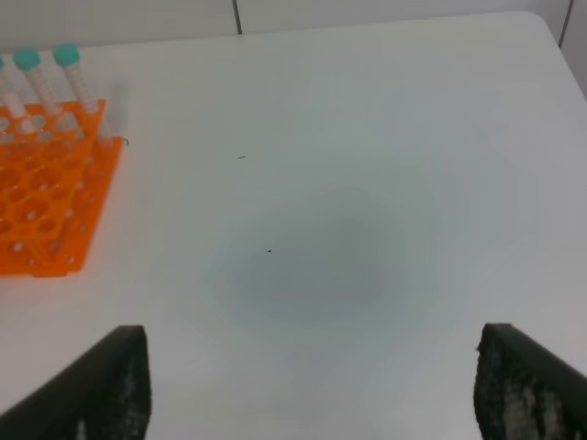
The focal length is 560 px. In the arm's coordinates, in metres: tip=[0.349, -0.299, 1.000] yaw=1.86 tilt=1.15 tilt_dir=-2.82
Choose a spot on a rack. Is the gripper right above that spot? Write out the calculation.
Rack: at (46, 203)
Spot straight below the gripper: below the picture
Error right in the picture ~ -0.208 m
Error up in the picture ~ 0.266 m
Picture right, in the arm's axes = (cos(yaw), sin(yaw)) = (cos(1.86), sin(1.86)) = (-0.285, 0.958)
Picture up, in the arm's axes = (-sin(yaw), cos(yaw)) = (-0.958, -0.285)
Move = error right * picture right + error up * picture up = -0.208 * (-0.285, 0.958) + 0.266 * (-0.958, -0.285) = (-0.196, -0.275) m
Target = tip + move = (0.349, -0.299) + (-0.196, -0.275) = (0.153, -0.574) m
Distance to move = sqrt((-0.196)**2 + (-0.275)**2) = 0.338 m
Lined up (within 0.02 m)? 0.338 >= 0.02, so no
